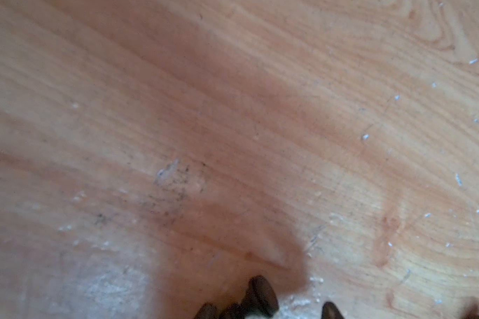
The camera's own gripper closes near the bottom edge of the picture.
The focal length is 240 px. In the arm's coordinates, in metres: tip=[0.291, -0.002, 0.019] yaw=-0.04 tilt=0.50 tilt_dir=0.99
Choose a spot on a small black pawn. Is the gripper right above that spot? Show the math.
Small black pawn: at (261, 296)
Spot straight below the gripper: (267, 314)
Error right in the picture ≈ -0.002 m
Error up in the picture ≈ 0.008 m
Picture right, in the arm's axes = (cos(yaw), sin(yaw)) = (cos(-0.04), sin(-0.04)) = (0.999, -0.040)
Picture up, in the arm's axes = (-sin(yaw), cos(yaw)) = (0.040, 0.999)
Move = error right × picture right + error up × picture up = -0.002 × (0.999, -0.040) + 0.008 × (0.040, 0.999) = (-0.002, 0.008) m
Goal = tip + move = (0.291, -0.002) + (-0.002, 0.008) = (0.289, 0.006) m
Distance to move = √((-0.002)² + 0.008²) = 0.008 m
Lined up (within 0.02 m)? 0.008 < 0.02, so yes
